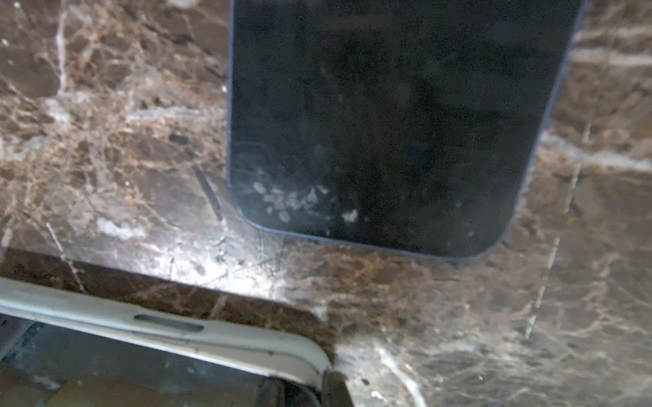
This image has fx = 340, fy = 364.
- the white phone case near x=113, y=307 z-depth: 102 mm
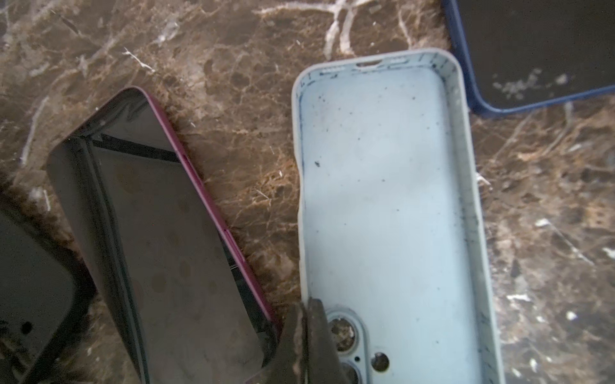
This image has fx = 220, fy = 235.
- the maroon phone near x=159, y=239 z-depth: 106 mm
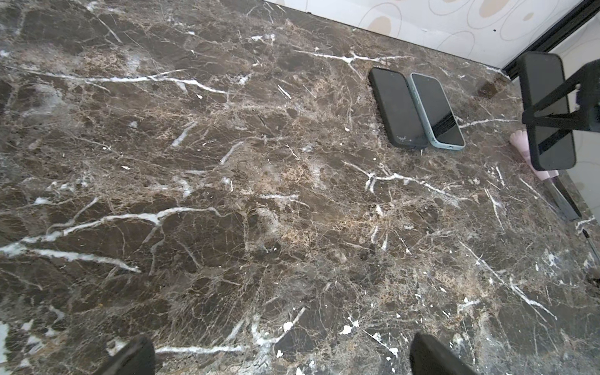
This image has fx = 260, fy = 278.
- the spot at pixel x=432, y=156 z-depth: 440 mm
